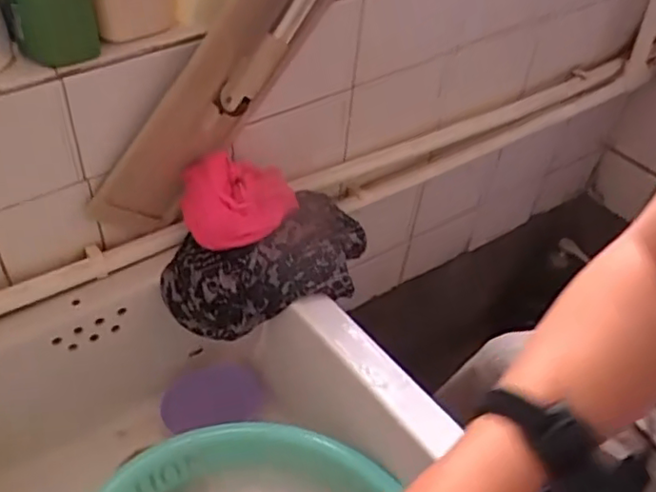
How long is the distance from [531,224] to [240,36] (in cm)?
81.0

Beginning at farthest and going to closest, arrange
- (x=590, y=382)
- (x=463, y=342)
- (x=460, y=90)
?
(x=463, y=342) → (x=460, y=90) → (x=590, y=382)

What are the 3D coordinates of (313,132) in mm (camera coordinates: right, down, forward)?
(-18, -122, 689)

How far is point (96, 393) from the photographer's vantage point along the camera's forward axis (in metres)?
0.62

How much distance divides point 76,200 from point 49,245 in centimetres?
5.2

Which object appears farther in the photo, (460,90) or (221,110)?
(460,90)

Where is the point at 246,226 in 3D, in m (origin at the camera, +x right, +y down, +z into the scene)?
(-0.077, -0.018, 0.577)

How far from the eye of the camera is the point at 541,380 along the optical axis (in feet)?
1.24

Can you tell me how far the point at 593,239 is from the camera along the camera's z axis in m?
1.28

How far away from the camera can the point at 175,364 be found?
0.68 meters

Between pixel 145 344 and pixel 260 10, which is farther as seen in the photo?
pixel 145 344

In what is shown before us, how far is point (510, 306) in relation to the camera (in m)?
1.29

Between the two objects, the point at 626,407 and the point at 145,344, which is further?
the point at 145,344

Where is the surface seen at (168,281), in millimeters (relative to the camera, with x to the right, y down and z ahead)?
(-156, 35, 593)

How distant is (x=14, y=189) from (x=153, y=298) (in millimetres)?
169

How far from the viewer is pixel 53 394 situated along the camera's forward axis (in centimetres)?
58.5

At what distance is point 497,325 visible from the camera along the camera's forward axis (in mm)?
1276

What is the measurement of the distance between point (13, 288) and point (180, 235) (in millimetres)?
169

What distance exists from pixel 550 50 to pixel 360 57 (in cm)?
31.9

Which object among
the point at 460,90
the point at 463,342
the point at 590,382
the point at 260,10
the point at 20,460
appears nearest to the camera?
the point at 590,382

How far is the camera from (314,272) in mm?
590

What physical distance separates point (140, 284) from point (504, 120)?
0.53 m

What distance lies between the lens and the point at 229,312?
23.03 inches
